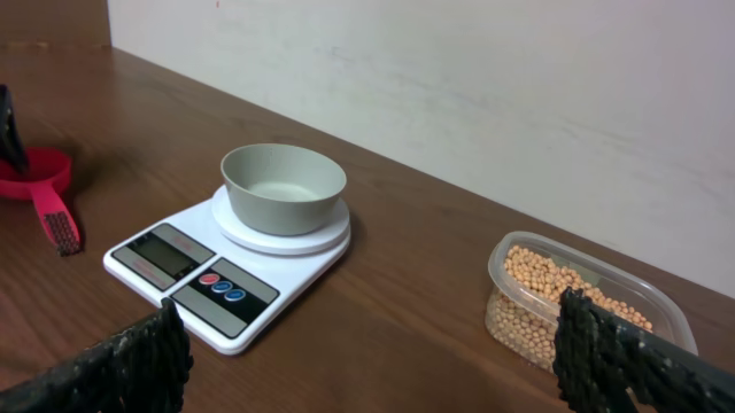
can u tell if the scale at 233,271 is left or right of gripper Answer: left
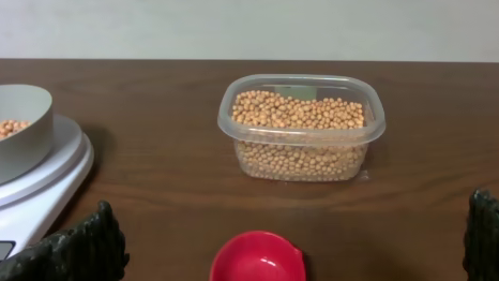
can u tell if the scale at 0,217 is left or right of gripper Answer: left
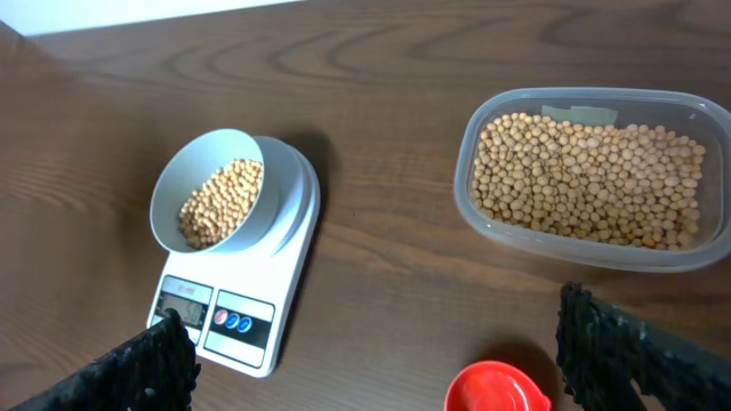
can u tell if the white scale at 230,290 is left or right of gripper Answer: left
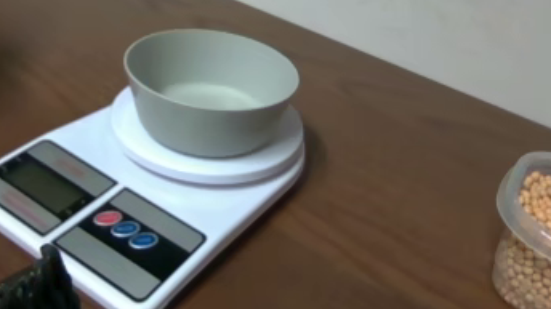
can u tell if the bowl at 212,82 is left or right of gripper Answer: left
